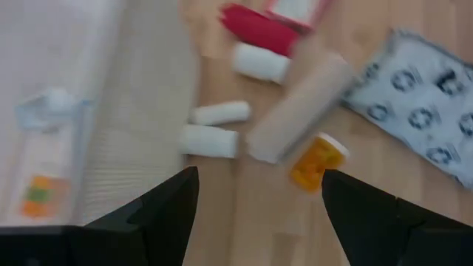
Operator: Looking through the wrist camera, on which side of the gripper would you find the orange vial: left or right?
Robot: right
Operator: To place a caption next to the beige roll inside the gap between the beige roll and the gripper, should it sit to the right or left of the beige roll?
Robot: left
Operator: If this photo were rotated a quarter turn anticlockwise, which part would the orange vial end up in, bottom or top?
Robot: top
Operator: If the photo is cropped starting at the lower edge, would the orange vial be removed before the beige roll?
Robot: yes
